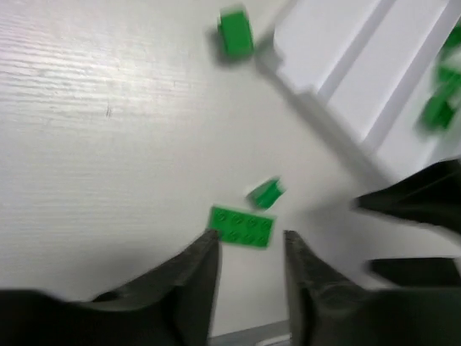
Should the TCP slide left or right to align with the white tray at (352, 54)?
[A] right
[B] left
[A]
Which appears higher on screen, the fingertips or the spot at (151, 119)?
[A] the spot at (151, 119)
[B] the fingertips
[A]
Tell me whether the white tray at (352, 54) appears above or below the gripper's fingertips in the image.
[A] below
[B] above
[B]
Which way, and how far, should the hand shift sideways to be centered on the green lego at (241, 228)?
Left by 0.6 inches
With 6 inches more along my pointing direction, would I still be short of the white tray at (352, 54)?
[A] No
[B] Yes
[B]
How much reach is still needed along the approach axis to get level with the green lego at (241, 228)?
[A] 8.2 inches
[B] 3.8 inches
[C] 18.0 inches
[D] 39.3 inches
[B]
